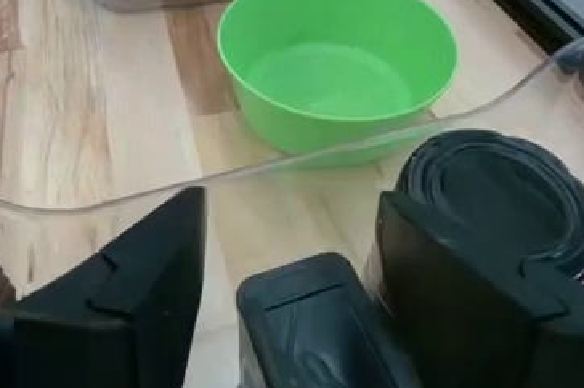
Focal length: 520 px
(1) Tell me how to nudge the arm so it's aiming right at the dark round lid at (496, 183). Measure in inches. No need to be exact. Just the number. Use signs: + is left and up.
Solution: [-2, +0]
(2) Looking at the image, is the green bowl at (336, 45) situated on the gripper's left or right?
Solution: right
